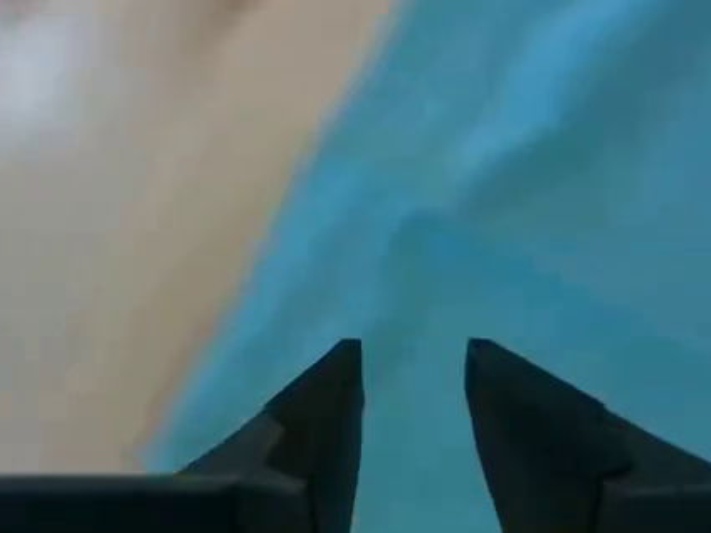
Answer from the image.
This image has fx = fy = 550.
Tell me the distance from the camera to the spot at pixel [427, 493]. Give it in inches. Format: JSON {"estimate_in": 6.4}
Range to the spot at pixel [321, 308], in inches? Format: JSON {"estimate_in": 6.6}
Work out how far the spot at pixel [416, 461] is from the camera's viewpoint. Give it in inches. Format: JSON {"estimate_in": 6.4}
Under 17 inches from the camera, the spot at pixel [61, 180]? Format: JSON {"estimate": true}
